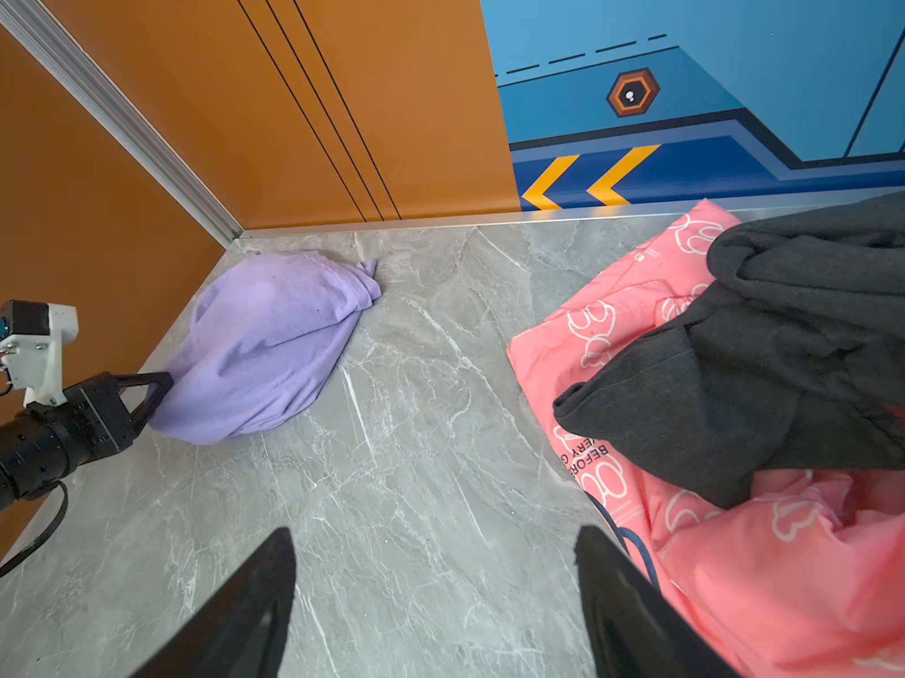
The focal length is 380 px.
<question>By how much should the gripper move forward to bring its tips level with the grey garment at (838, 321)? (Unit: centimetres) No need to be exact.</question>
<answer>About 13 centimetres along the axis.</answer>
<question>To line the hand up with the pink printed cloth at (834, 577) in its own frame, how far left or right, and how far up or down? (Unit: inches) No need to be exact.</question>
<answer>It's 6 inches right and 2 inches down.</answer>
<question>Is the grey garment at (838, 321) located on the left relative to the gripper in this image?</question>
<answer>no</answer>
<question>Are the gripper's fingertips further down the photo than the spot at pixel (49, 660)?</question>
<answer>No.</answer>
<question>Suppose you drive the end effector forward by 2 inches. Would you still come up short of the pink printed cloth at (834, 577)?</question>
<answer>no</answer>
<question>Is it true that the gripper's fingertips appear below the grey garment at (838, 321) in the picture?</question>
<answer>Yes.</answer>
